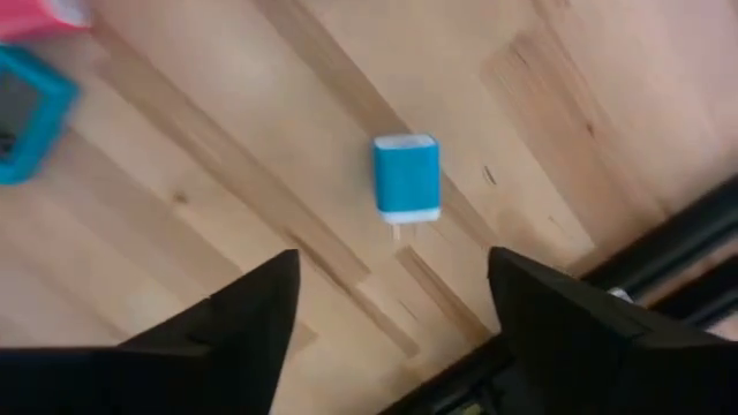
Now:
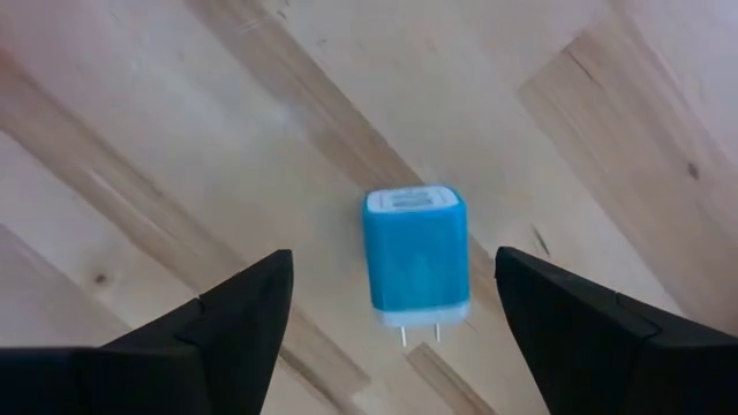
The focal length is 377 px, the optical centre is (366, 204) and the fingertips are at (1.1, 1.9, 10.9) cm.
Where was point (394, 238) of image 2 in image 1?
[394, 165]
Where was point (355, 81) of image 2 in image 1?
[367, 58]
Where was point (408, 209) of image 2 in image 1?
[403, 147]
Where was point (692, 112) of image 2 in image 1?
[590, 89]
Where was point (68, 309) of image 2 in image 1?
[156, 221]
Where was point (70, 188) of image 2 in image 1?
[161, 131]
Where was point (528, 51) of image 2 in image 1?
[484, 42]
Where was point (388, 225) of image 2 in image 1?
[389, 157]
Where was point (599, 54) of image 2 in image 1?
[530, 48]
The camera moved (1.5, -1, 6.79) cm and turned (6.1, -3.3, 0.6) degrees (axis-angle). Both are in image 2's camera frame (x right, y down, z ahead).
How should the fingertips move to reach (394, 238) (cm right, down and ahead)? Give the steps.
In image 1: (394, 165)
Lens distortion: small
With the camera's turn undone = (394, 165) rotated by (-6.1, 3.3, -0.6) degrees = (416, 205)
Parallax in y = 205 - 238 = -33 px
Pixels from centre = 205 - 204 = 1 px
Depth = (focal length * move down - pixels from centre * move ahead) / parallax = (377 * (-1) - 1 * 6.79) / (-33) = (-377 - 6.79) / (-33) = -383.79 / (-33) = 11.6 cm
Right of the camera = (x - centre x) * depth / focal length = (394 - 366) * 11.6 / 377 = 0.9 cm
Down from the camera = (y - centre y) * depth / focal length = (238 - 204) * 11.6 / 377 = 1.0 cm
From the fingertips = (right, down, depth) - fingertips = (0.9, 1.0, 11.6) - (1.1, 1.9, 10.9) = (-0.2, -0.9, 0.7) cm
Between the fingers? maybe
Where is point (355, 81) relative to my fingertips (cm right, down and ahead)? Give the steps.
In image 1: (367, 58)
Lens distortion: small
With the camera's turn undone = (367, 58) rotated by (-6.1, 3.3, -0.6) degrees = (387, 102)
Parallax in x = 387 - 355 = 32 px
Pixels from centre = 387 - 366 = 21 px
Depth = (focal length * move right - pixels from centre * move ahead) / parallax = (377 * 1.5 - 21 * 6.79) / 32 = (565.5 - 142.59) / 32 = 422.91 / 32 = 13.2 cm
Right of the camera = (x - centre x) * depth / focal length = (355 - 366) * 13.2 / 377 = -0.4 cm
Down from the camera = (y - centre y) * depth / focal length = (81 - 204) * 13.2 / 377 = -4.3 cm
From the fingertips = (right, down, depth) - fingertips = (-0.4, -4.3, 13.2) - (1.1, 1.9, 10.9) = (-1.5, -6.2, 2.3) cm
Between the fingers? no
